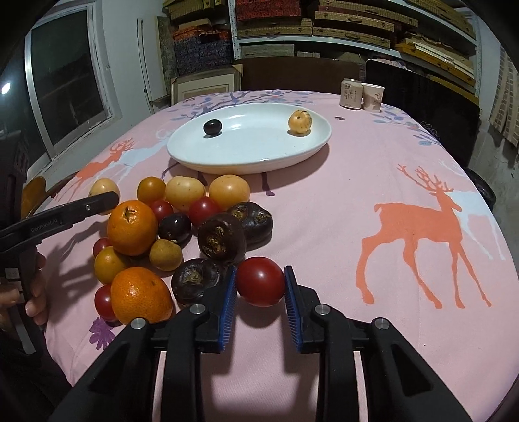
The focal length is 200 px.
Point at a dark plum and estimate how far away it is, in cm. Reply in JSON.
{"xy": [212, 127], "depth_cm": 31.3}
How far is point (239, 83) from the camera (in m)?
1.194
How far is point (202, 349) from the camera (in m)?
0.060
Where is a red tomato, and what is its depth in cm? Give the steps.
Location: (260, 281)
Edge pixels: (260, 256), (260, 307)
Apparent size = 307 - 256 = 51 px
True size ≈ 2.9 cm
Depth = focal length * true size / apparent size = 200 * 2.9 / 51 = 11.4 cm
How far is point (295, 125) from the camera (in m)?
0.294
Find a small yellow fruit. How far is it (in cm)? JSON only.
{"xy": [301, 122], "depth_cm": 28.9}
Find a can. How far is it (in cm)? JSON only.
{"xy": [351, 94], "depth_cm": 43.5}
